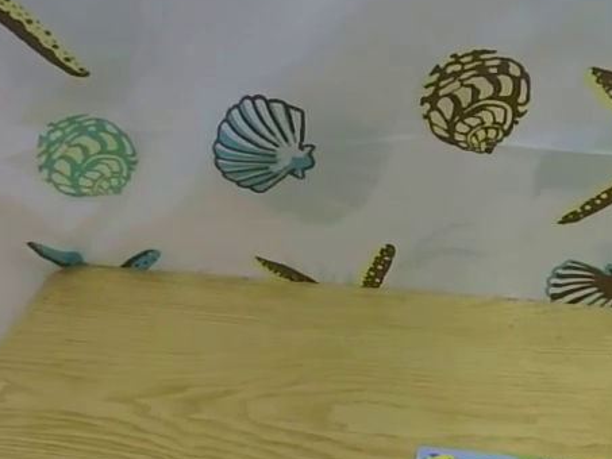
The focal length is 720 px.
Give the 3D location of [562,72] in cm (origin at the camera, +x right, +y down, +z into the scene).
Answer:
(18.9, -12.8, 52.0)

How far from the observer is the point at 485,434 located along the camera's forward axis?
1.805 feet

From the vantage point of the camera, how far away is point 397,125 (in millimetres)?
578

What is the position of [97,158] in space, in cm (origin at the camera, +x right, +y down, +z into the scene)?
(-18.1, -6.8, 67.3)

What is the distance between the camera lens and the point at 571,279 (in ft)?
2.134

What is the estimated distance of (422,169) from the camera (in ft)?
1.983

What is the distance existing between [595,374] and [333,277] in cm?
27.2

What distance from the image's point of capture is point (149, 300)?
0.726 metres

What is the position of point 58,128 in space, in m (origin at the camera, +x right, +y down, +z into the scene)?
(-0.203, -0.091, 0.639)

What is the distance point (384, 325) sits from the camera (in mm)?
669

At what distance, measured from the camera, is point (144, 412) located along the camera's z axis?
60.1cm

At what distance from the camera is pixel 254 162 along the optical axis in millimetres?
614

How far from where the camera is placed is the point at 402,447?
1.796ft
